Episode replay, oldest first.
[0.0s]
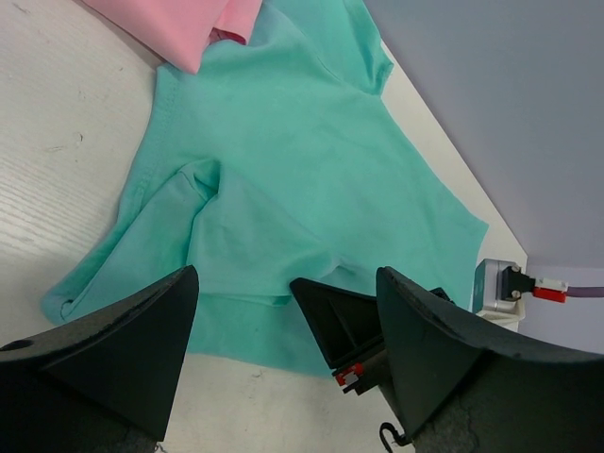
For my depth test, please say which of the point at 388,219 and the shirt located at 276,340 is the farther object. the point at 388,219
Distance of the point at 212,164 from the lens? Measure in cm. approx. 28.3 cm
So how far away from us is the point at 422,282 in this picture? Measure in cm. approx. 52.2 cm
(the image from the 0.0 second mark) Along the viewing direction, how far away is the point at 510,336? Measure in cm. approx. 7.8 cm
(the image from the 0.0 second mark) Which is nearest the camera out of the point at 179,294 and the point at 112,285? the point at 179,294
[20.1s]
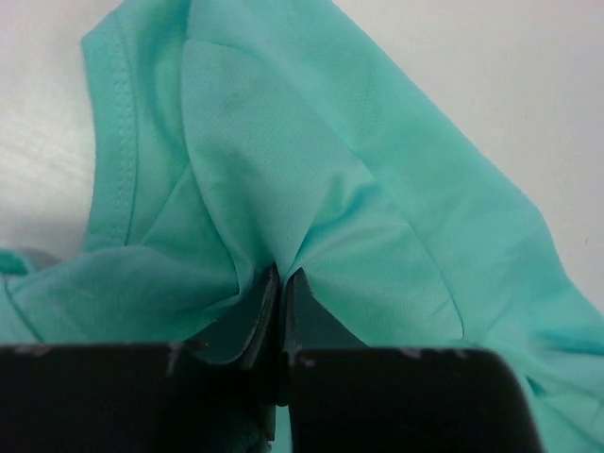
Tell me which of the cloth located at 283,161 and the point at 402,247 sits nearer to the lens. the cloth located at 283,161
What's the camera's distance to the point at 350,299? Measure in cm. approx. 16.8 cm
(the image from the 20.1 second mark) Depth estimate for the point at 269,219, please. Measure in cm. approx. 15.0 cm
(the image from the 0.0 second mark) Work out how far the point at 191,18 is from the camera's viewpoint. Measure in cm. approx. 24.7 cm
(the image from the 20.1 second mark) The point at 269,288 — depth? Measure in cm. approx. 11.5 cm
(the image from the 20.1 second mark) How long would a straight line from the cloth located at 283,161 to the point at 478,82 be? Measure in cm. approx. 14.1 cm
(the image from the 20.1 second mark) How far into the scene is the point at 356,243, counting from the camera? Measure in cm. approx. 16.7 cm
